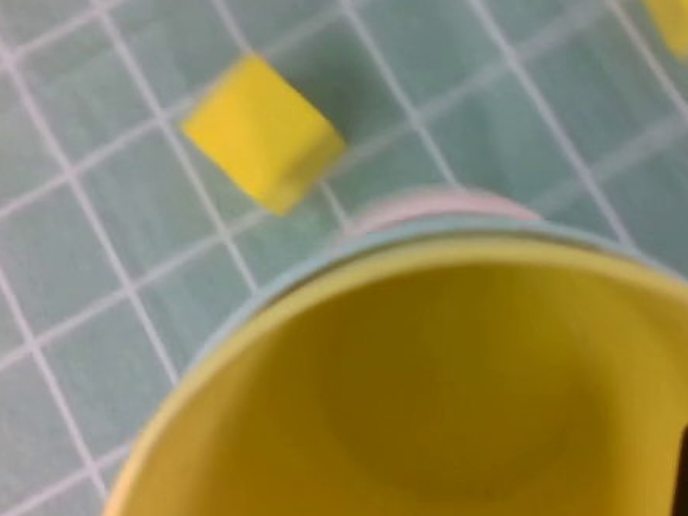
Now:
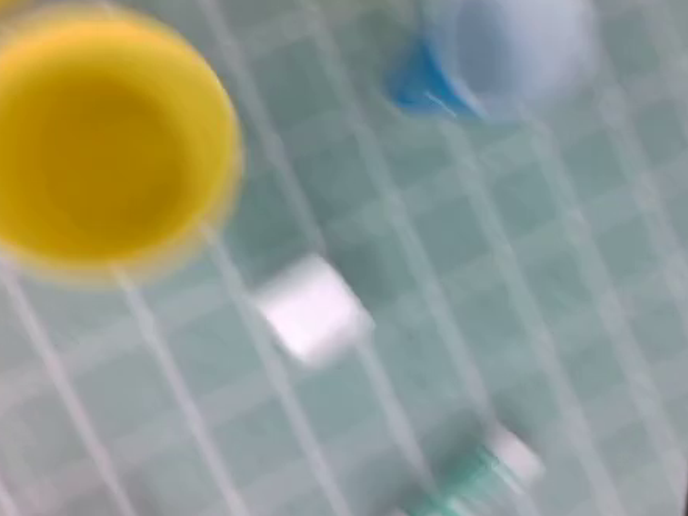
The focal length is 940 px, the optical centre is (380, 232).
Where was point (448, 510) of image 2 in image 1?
out of view
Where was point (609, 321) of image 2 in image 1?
out of view
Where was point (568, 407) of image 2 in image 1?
out of view
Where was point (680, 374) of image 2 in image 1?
out of view
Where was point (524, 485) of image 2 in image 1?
out of view
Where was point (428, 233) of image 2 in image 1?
out of view
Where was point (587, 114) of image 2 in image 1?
out of view
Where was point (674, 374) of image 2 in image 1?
out of view
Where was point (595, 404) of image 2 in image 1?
out of view
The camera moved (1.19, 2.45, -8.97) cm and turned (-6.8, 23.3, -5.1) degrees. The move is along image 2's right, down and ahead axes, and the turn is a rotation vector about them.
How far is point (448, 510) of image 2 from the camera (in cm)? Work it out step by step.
Match in image 1: out of view, so can't triangulate
Estimated depth ≈ 43.6 cm
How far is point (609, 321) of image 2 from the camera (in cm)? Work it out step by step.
Match in image 1: out of view, so can't triangulate
Estimated depth ≈ 48.3 cm
